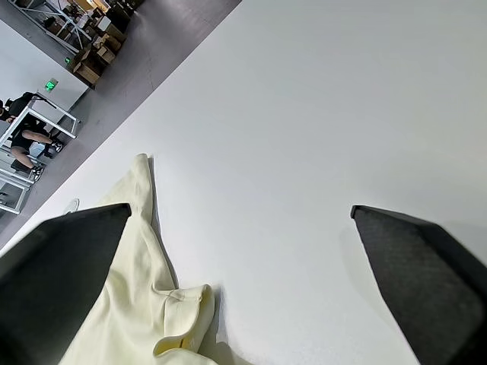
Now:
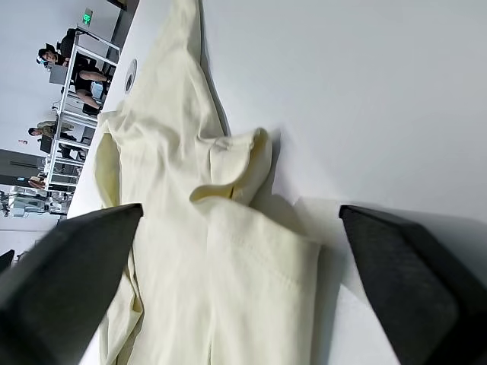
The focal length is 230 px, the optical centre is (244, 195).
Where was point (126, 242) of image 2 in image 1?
on the gripper
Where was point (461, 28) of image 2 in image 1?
[266, 342]
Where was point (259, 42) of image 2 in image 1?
[173, 262]
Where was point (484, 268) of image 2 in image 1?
out of view
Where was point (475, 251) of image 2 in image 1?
out of view
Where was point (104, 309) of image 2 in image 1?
on the gripper
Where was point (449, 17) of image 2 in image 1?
[262, 330]
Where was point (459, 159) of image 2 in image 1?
out of view
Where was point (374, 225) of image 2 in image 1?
on the gripper
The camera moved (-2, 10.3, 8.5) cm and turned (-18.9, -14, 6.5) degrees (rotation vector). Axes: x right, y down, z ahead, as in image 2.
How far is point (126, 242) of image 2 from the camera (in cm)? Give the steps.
Match in image 1: it moves with the camera, so can't triangulate
Estimated depth ≈ 8.9 cm
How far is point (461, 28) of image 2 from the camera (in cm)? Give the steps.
Match in image 1: (266, 342)
Lens distortion: too large to triangulate
Estimated depth ≈ 8.5 cm
